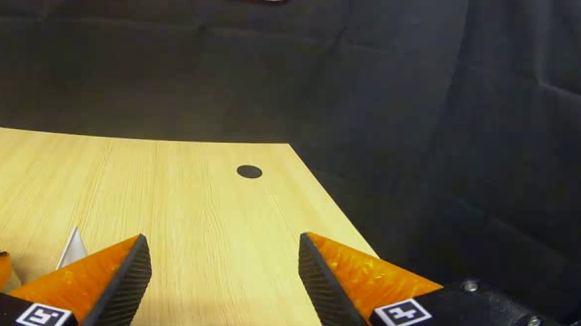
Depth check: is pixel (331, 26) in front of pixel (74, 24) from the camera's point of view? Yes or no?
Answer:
no
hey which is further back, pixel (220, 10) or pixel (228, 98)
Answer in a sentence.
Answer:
Checking pixel (220, 10) against pixel (228, 98), the farther from the camera turns out to be pixel (228, 98).
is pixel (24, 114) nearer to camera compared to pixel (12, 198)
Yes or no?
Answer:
no
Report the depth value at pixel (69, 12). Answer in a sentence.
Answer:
Pixel (69, 12) lies at roughly 41.9cm from the camera.
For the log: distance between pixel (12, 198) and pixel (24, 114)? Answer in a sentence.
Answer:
The Euclidean distance from pixel (12, 198) to pixel (24, 114) measures 27.9cm.
